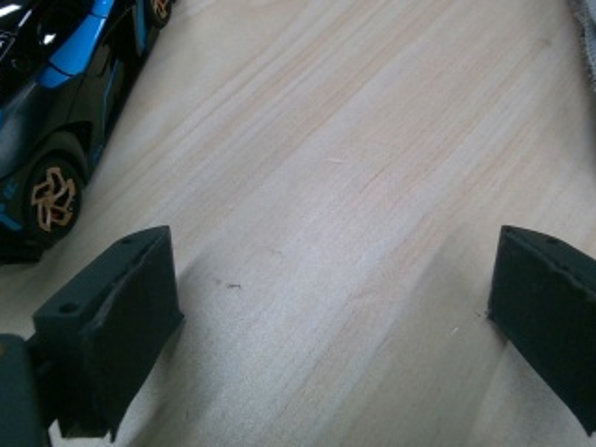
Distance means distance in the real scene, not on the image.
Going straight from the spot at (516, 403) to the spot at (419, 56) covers 4.7 inches.
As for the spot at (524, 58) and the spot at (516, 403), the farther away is the spot at (524, 58).
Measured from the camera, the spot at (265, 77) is 5.7 inches away.
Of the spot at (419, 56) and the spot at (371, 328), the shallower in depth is the spot at (371, 328).
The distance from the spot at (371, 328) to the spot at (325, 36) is 4.4 inches.
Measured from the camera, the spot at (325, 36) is 6.1 inches away.
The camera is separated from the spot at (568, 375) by 2.7 inches.
